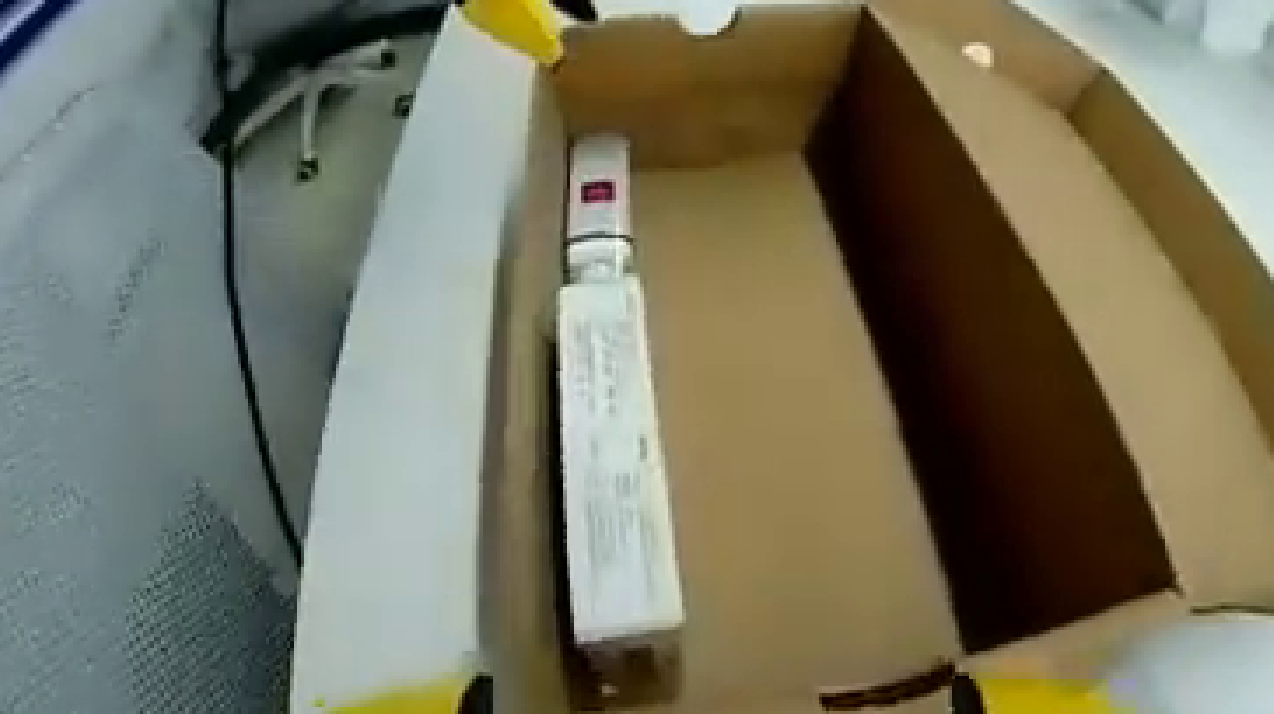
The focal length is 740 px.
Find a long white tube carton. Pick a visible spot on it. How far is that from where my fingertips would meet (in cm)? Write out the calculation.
Where the fingertips would meet: pixel (782, 658), depth ≈ 12.8 cm
Long white tube carton: pixel (621, 547), depth ≈ 18.2 cm
Forward = object depth - fingertip depth = 18.2 - 12.8 = 5.4 cm
Right of the fingertips ≈ -3.7 cm
Down from the fingertips ≈ -0.7 cm
Straight-line distance = √(forward² + right² + down²) = √(5.4² + (-3.7)² + (-0.7)²) = 6.6 cm
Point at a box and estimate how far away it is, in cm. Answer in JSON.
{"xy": [1002, 407], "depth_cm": 22.4}
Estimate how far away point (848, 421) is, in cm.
27.6
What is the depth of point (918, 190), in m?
0.28
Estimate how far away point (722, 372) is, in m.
0.29
